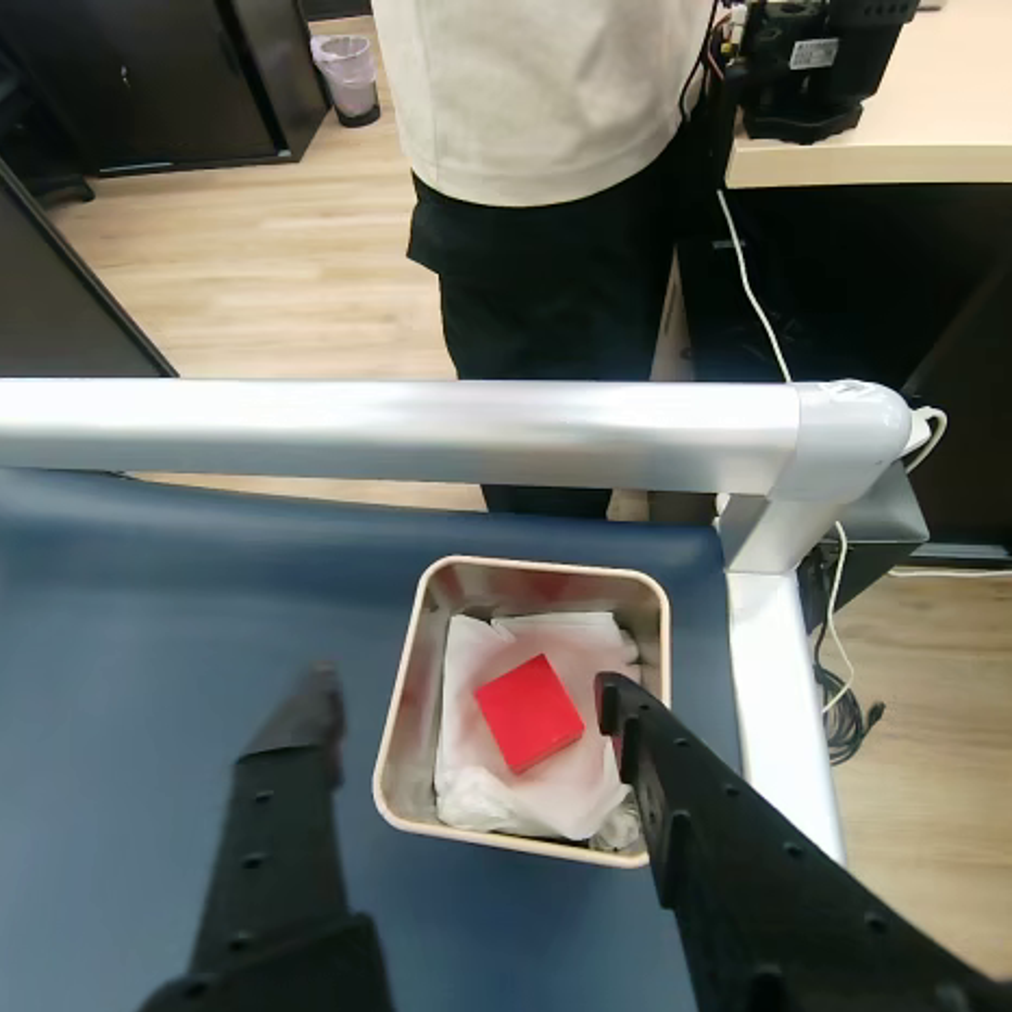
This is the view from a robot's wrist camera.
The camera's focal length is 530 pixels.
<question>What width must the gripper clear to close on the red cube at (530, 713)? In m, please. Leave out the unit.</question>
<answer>0.028</answer>
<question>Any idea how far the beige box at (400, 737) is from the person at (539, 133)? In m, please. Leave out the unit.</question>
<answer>0.458</answer>
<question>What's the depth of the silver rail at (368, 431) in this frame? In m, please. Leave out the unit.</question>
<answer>0.184</answer>
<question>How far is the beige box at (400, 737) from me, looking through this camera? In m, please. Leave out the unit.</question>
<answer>0.158</answer>
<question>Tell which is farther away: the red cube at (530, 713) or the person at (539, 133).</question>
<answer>person</answer>
